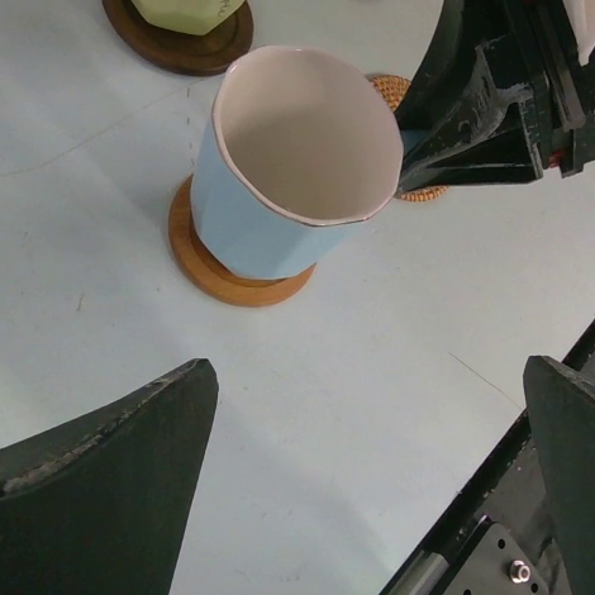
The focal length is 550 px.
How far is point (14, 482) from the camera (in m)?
0.069
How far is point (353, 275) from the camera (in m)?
0.356
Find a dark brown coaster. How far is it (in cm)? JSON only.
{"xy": [196, 56], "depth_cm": 32.9}
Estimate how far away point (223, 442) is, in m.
0.292
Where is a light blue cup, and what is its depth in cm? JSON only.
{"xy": [300, 157], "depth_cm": 26.6}
